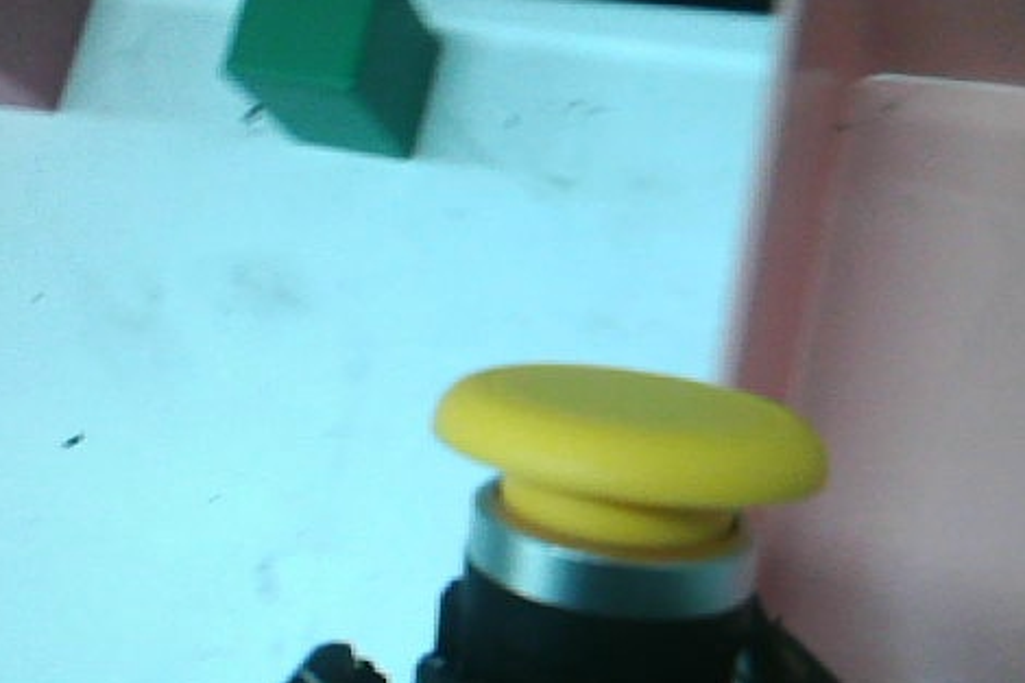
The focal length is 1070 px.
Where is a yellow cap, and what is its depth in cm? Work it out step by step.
Position in the image: (635, 461)
Endpoints: (452, 445), (824, 476)
Size in pixels = √((824 - 452)² + (476 - 445)²) = 373 px
Real size ≈ 3.4 cm
Distance = focal length × real size / size in pixels = 1070 × 3.4 / 373 = 9.8 cm
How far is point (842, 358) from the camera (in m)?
0.325
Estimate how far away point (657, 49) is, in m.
0.368
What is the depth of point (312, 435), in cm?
36.4
